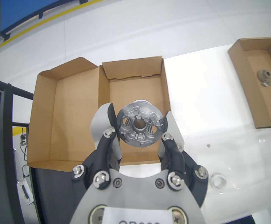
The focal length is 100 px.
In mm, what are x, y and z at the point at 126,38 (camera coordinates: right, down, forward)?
(-67, -761, 1018)

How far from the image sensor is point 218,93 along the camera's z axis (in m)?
0.341

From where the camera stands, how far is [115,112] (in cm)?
37.1

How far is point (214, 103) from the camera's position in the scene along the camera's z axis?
0.338m

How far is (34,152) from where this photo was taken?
0.316 m

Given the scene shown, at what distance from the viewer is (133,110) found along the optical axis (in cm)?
11.6

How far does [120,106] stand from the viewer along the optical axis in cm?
37.6

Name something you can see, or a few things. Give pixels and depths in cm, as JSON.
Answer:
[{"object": "white table", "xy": [203, 91], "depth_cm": 35.0}]

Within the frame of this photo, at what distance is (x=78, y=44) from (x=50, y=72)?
40.69 inches

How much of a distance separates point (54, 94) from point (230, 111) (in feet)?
2.134

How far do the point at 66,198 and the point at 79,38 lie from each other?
58.41 inches

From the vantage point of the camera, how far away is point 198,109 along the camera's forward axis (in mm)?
342

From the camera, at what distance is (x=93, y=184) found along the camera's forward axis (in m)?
0.062

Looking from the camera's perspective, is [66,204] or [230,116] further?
[66,204]

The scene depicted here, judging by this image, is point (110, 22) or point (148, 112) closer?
point (148, 112)

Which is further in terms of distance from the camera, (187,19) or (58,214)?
(187,19)

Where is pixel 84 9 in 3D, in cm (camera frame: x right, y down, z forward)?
(-60.8, -130.1, 117.8)

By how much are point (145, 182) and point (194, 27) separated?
53.70 inches
